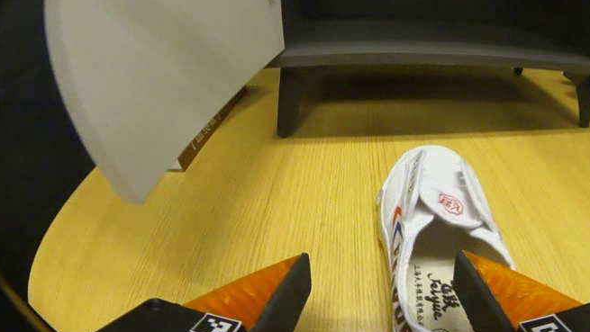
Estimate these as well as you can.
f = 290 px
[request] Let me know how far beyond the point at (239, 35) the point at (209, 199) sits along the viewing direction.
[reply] 105 mm.
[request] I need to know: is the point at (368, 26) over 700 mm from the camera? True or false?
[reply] False.
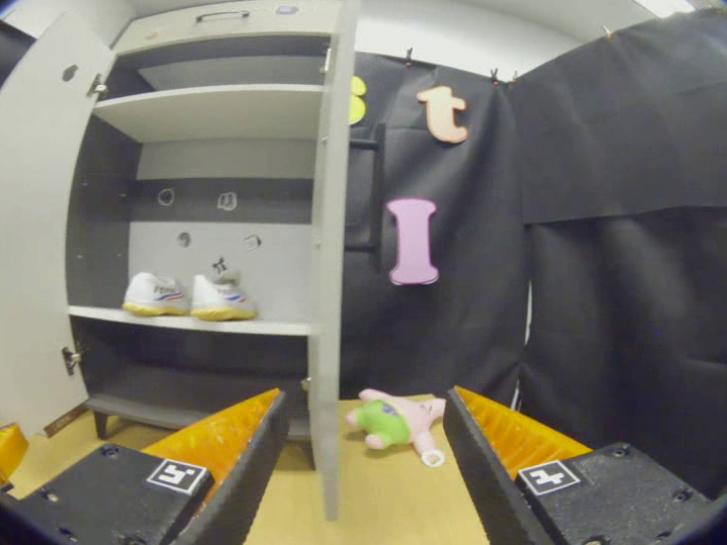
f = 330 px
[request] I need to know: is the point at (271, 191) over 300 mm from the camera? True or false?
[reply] True.
